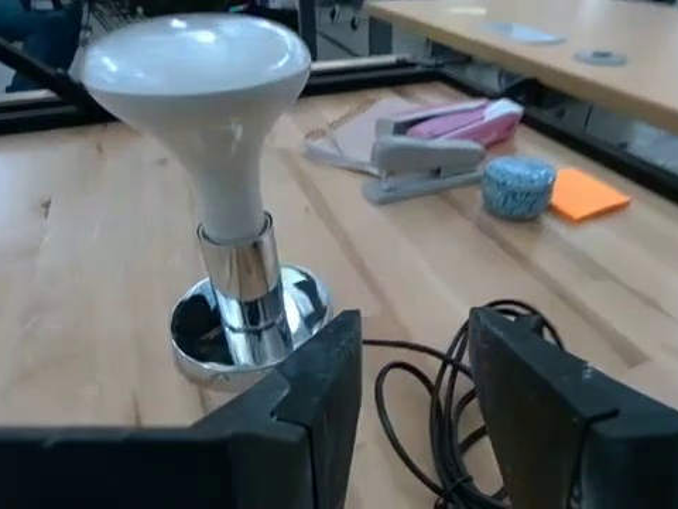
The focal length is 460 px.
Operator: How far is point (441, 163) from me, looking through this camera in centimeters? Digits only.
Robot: 42.4
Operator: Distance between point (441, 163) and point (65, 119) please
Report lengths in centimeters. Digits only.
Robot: 47.0
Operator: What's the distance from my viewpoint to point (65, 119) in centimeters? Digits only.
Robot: 59.4
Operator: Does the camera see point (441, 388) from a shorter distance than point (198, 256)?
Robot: yes
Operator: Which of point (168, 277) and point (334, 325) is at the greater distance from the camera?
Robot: point (168, 277)
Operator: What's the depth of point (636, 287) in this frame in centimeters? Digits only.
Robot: 31.2
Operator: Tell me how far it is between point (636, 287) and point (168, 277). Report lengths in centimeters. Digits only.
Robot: 33.8
